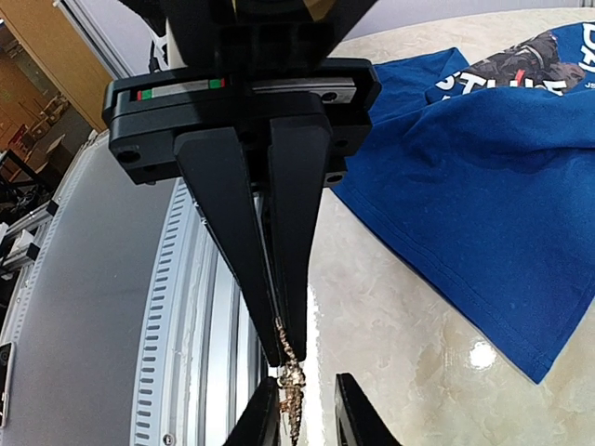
Estimate how far the big white lettering @ (x=471, y=79) sits to the left or right of the gripper tips. I need it in centimeters.
=> 17.1 right
Give me the fingertip distance to the garment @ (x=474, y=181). I need it in centimeters.
=> 23.0
How far should the end effector advance along its axis to be level with the big white lettering @ (x=471, y=79)? I need it in centimeters.
=> 23.5
Determine the vertical component, in the gripper camera image, of the big white lettering @ (x=471, y=79)'s offset from the gripper's pointing line. I need it in centimeters.
=> 10.9 up
